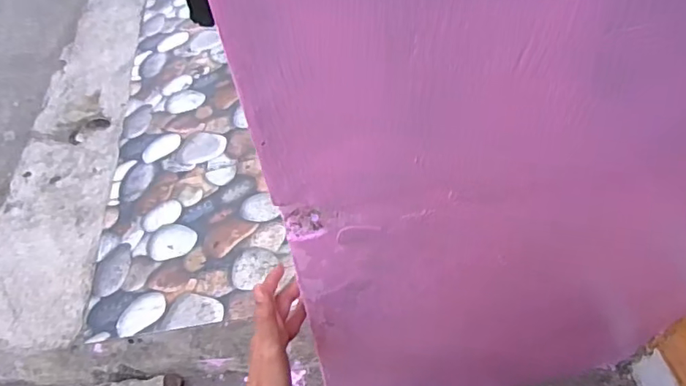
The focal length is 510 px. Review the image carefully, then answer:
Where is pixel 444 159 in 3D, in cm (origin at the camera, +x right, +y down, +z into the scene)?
(7.6, -2.5, 37.1)

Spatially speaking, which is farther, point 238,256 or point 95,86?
point 95,86

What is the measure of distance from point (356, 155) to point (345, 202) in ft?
0.17

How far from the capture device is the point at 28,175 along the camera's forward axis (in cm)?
123.9

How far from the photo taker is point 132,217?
109.2 cm

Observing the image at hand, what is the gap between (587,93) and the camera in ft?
1.12

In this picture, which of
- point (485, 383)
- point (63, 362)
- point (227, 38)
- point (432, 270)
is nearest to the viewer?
point (227, 38)

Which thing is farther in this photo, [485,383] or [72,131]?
[72,131]

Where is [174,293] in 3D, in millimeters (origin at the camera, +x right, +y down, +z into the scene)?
(-284, 175, 937)

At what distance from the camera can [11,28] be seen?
5.269ft

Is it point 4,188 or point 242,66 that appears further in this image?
point 4,188

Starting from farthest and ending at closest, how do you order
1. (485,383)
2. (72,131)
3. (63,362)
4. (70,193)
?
(72,131), (70,193), (63,362), (485,383)

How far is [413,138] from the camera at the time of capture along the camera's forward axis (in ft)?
1.16

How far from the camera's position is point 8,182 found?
4.137 feet

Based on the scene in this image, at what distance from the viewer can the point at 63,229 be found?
111.7cm

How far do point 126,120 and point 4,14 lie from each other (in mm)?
664

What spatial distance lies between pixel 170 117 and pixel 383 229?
38.13 inches

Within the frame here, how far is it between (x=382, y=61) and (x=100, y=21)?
152.8 centimetres

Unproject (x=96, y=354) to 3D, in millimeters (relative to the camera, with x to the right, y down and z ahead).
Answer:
(-409, 275, 936)

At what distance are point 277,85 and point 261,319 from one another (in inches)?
8.53

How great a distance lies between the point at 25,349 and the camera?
973mm

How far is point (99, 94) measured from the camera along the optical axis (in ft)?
4.54

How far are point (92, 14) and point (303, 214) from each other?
1501 mm
